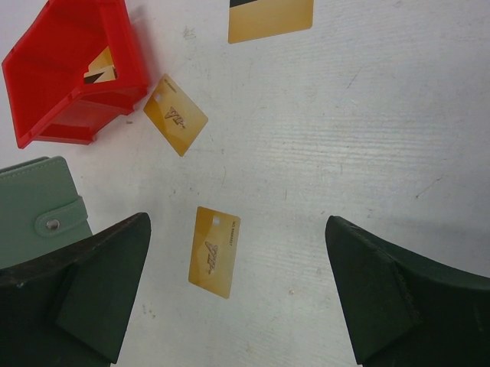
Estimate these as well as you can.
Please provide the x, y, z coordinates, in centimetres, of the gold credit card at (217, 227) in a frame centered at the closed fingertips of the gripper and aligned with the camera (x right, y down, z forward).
[-2.4, 2.7, 15.8]
